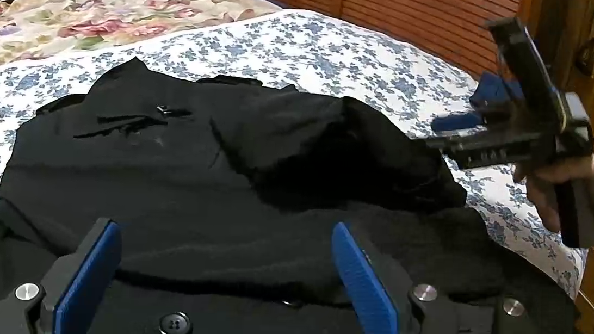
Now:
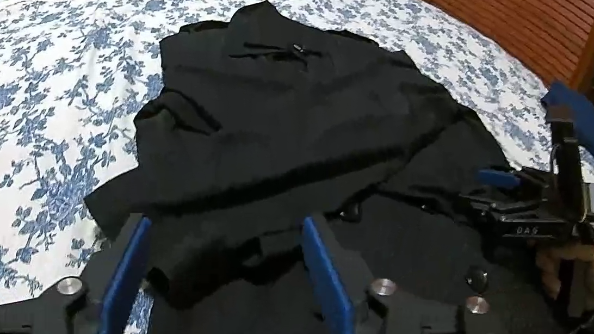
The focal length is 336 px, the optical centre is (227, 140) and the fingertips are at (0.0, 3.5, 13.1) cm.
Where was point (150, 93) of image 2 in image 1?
out of view
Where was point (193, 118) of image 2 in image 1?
[20, 226]
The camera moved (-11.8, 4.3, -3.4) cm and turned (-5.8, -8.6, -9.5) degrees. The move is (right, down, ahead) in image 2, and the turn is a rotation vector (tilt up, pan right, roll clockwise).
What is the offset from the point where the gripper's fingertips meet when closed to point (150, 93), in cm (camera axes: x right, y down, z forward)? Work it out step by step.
In image 1: out of view, so can't triangulate
Depth by eye: about 36.7 cm
Right of the camera: about -8.5 cm
Down from the camera: about -5.3 cm
From the fingertips = (right, down, depth) - fingertips = (-8.5, -5.3, 36.7) - (0.0, 3.5, 13.1) = (-8.5, -8.8, 23.6) cm
Between the fingers? no
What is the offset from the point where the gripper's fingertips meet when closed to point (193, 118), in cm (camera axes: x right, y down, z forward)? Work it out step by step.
In image 1: (20, 226)
Lens distortion: too large to triangulate
Depth by eye: about 31.1 cm
Right of the camera = (x - centre x) * depth / focal length = (193 - 227) * 31.1 / 336 = -3.1 cm
Down from the camera = (y - centre y) * depth / focal length = (118 - 140) * 31.1 / 336 = -2.0 cm
From the fingertips = (right, down, depth) - fingertips = (-3.1, -2.0, 31.1) - (0.0, 3.5, 13.1) = (-3.1, -5.5, 18.0) cm
Between the fingers? no
